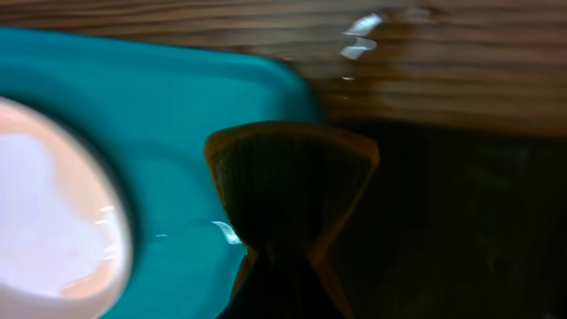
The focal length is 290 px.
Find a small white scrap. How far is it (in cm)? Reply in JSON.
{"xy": [365, 25], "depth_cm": 16.3}
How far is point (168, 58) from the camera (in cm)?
17.3
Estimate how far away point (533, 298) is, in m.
0.193
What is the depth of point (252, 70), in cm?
16.7
